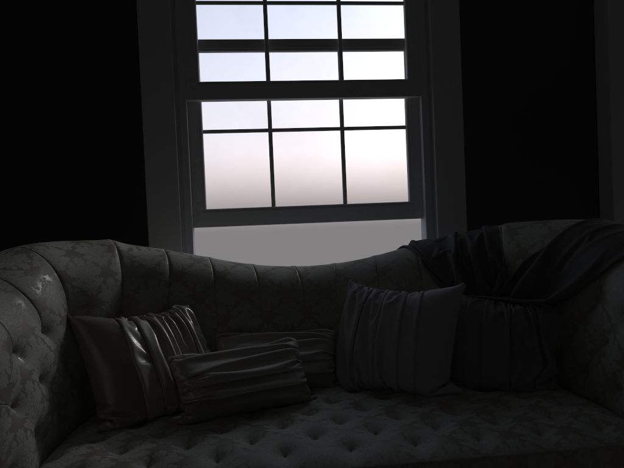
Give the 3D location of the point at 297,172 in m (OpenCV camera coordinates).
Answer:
(-0.08, -0.43, 3.20)

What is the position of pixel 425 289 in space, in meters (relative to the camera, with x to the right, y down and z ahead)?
(0.54, 0.21, 2.59)

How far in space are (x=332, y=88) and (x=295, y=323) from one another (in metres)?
1.43

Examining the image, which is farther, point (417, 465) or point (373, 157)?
point (373, 157)

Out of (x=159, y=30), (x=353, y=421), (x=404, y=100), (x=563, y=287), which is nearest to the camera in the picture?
(x=353, y=421)

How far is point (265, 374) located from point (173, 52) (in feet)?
6.40

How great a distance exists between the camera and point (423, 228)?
325cm

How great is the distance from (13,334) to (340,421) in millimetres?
1154

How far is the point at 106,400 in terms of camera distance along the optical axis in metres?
1.98

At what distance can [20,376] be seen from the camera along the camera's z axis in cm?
171

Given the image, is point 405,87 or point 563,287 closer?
point 563,287

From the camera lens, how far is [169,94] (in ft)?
9.84

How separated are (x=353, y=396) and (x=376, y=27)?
2.14m

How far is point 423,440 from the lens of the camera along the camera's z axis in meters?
1.75

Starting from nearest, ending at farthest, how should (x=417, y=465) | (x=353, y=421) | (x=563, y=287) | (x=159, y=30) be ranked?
(x=417, y=465) < (x=353, y=421) < (x=563, y=287) < (x=159, y=30)

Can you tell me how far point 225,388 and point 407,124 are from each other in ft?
6.51

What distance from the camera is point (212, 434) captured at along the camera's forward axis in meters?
1.84

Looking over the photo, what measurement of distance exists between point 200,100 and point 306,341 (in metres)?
1.54

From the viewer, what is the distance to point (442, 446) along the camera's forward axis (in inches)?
66.8

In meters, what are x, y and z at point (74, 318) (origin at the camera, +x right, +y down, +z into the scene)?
(-0.93, 0.29, 2.12)

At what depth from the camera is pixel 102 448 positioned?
177cm

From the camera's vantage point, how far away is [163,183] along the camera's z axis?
3.01 m

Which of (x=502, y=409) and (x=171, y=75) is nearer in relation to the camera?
(x=502, y=409)
